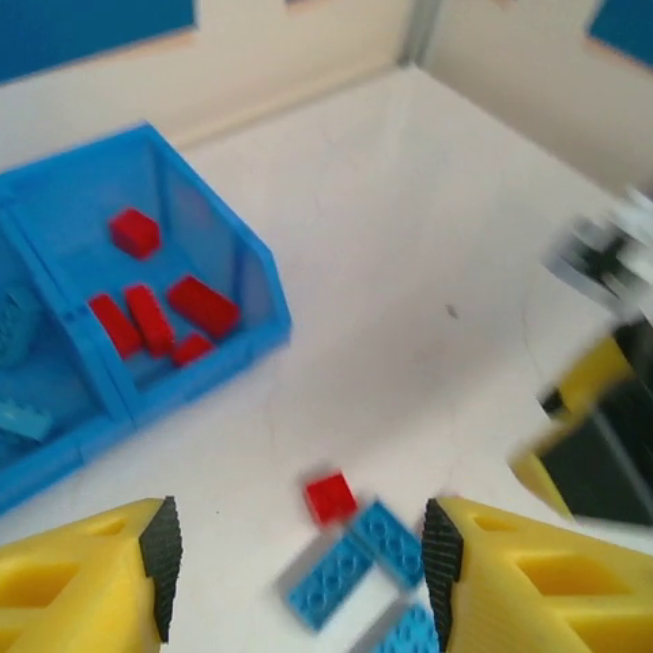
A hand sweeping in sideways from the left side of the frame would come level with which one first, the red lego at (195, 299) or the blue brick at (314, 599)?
The red lego.
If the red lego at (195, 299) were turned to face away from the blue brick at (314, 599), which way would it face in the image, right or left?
Left.
